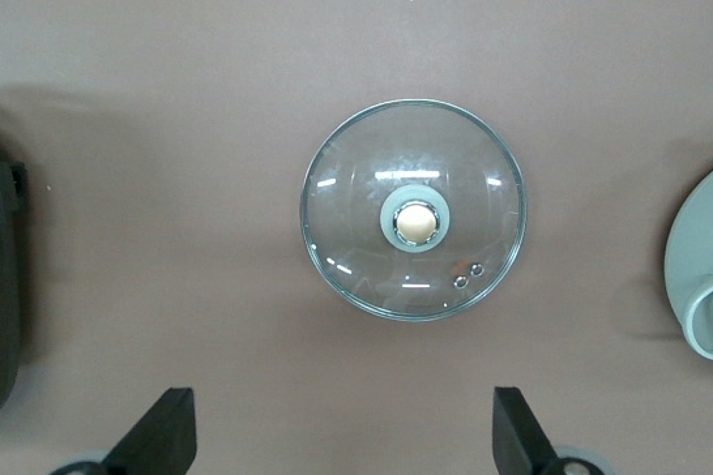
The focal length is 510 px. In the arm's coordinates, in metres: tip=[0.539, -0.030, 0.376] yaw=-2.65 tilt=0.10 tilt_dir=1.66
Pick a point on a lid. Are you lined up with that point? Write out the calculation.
Lid: pixel (415, 201)
Going straight down, the gripper lands at: (381, 203)
Offset right in the image ≈ 0.035 m
Offset up in the image ≈ 0.005 m
Image right, in the arm's axes = (cos(yaw), sin(yaw)) = (cos(-2.65), sin(-2.65)) = (-0.882, -0.472)
Image up, in the arm's axes = (-sin(yaw), cos(yaw)) = (0.472, -0.882)
Move = offset right × image right + offset up × image up = 0.035 × (-0.882, -0.472) + 0.005 × (0.472, -0.882) = (-0.029, -0.021) m
Target = tip + move = (0.539, -0.030) + (-0.029, -0.021) = (0.510, -0.051) m
Distance to move = √((-0.029)² + (-0.021)²) = 0.036 m
Lined up (within 0.02 m)? 0.036 ≥ 0.02, so no
